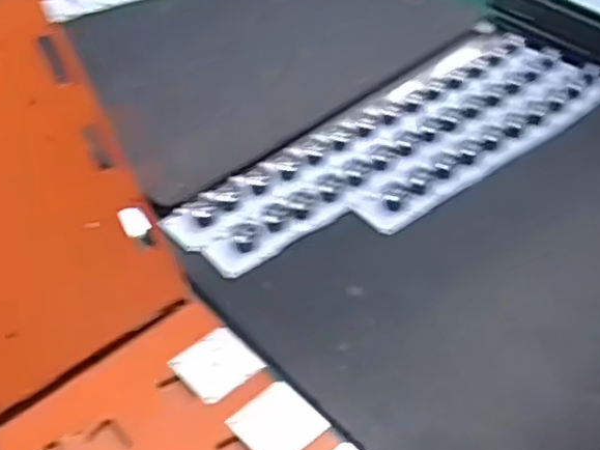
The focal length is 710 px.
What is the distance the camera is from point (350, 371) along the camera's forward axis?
50.1 centimetres

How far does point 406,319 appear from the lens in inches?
21.68

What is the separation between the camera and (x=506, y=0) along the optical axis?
834mm

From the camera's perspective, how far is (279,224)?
597mm

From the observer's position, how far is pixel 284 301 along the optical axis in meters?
0.548

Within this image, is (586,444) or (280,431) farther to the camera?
(586,444)

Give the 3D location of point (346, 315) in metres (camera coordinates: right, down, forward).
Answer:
(0.035, 0.069, 0.539)

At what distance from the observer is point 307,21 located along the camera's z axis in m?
0.839

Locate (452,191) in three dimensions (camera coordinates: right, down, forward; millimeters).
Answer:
(133, -28, 641)

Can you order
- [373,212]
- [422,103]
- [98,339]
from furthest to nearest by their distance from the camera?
[422,103] → [373,212] → [98,339]

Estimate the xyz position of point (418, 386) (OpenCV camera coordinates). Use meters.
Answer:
(0.085, 0.117, 0.513)

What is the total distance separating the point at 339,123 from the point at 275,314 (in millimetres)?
231

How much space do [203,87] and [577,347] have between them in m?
0.429

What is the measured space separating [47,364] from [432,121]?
1.410 ft

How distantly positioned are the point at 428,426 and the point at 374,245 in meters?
0.168

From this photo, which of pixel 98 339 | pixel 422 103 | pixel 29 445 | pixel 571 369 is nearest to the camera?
pixel 29 445

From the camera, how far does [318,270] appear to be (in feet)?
1.888

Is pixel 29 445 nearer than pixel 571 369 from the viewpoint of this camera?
Yes

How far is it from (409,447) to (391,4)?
582 mm

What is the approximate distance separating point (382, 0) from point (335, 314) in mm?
496

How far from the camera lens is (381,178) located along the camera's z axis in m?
0.646

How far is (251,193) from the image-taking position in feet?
2.038

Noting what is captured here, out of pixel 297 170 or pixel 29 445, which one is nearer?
pixel 29 445
